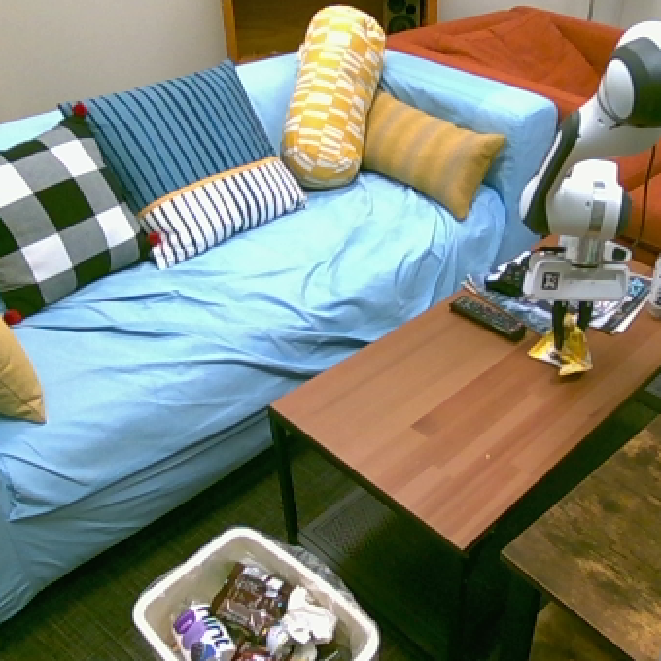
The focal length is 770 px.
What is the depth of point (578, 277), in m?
1.391
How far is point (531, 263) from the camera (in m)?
1.371
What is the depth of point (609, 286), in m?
1.412
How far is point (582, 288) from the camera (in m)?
1.397
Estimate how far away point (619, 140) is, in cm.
107.5
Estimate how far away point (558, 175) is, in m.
1.172
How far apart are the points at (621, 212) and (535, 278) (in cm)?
20.0
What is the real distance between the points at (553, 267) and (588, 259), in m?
0.062
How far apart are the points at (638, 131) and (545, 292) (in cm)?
39.8
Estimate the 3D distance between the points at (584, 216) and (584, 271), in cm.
17.1
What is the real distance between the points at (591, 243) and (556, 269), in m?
0.076
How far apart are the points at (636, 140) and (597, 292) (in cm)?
39.7
